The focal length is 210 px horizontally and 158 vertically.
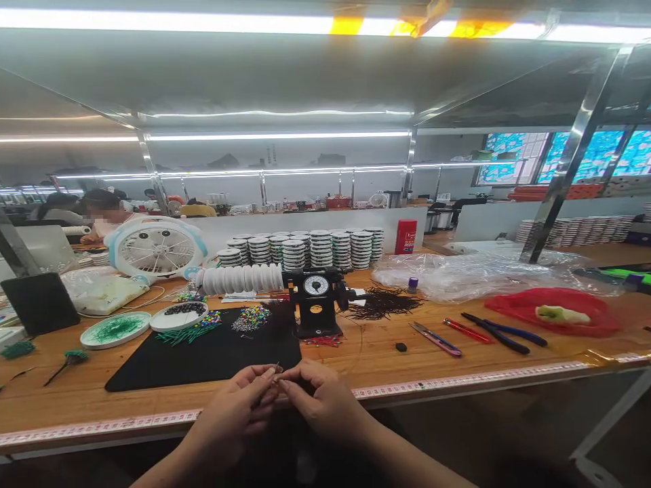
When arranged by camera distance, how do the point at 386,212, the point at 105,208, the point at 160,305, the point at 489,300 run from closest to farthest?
1. the point at 160,305
2. the point at 489,300
3. the point at 386,212
4. the point at 105,208

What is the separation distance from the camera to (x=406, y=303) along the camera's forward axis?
0.570 meters

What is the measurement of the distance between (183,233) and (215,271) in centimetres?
27.6

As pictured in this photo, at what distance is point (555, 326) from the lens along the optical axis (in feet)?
1.578

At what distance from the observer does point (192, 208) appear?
84.27 inches

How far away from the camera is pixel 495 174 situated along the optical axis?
512.1 cm

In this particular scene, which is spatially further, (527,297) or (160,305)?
(527,297)

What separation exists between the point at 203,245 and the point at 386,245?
2.294ft

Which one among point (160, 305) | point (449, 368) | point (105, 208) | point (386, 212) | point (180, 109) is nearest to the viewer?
point (449, 368)

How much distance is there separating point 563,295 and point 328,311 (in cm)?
57.0

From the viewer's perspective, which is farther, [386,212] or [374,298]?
[386,212]

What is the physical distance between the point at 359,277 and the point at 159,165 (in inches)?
151.83

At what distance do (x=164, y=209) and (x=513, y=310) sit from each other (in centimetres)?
135.1

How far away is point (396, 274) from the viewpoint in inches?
26.49

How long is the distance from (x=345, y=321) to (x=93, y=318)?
605 millimetres

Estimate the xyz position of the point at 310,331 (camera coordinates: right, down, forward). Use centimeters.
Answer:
(-3.2, 23.4, 43.6)

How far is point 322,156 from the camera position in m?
2.867

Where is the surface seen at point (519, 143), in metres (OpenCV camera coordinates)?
(3.237, -2.252, 3.939)

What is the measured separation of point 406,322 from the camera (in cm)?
48.4

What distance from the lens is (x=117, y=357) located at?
0.350 meters

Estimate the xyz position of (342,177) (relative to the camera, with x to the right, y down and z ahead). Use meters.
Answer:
(0.264, -1.471, 3.578)

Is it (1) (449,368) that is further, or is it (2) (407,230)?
(2) (407,230)

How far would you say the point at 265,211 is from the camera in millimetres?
2936
